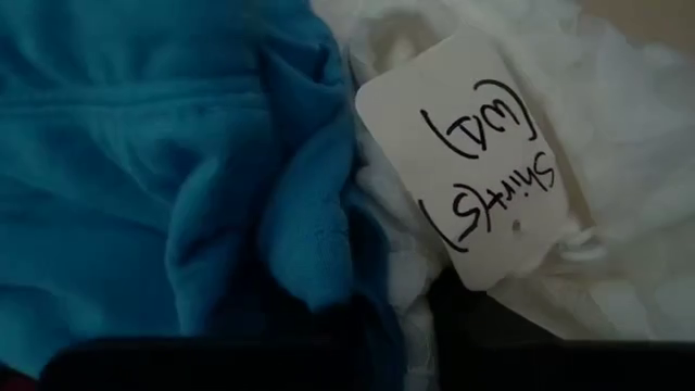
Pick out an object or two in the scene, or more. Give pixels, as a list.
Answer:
- paper tag [491, 173]

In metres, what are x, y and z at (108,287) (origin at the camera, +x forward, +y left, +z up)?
(0.097, 0.067, -0.025)

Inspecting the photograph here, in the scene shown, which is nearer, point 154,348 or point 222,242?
point 154,348

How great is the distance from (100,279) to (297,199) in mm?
62

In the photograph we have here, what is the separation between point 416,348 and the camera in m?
0.080

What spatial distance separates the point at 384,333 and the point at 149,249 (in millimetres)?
68

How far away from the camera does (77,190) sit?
96 millimetres

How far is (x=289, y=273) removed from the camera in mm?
79

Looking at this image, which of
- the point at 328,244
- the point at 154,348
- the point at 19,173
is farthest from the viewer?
the point at 19,173

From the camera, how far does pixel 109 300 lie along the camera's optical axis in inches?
3.81

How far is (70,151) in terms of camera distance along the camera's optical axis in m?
0.095

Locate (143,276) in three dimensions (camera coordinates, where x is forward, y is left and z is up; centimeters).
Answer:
(9.6, 5.6, -2.2)

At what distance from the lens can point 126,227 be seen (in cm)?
9.9

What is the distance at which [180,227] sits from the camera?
82 millimetres

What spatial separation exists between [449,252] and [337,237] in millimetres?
33

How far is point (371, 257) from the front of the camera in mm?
85

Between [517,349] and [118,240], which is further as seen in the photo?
[118,240]

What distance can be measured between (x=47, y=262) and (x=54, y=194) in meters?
0.019
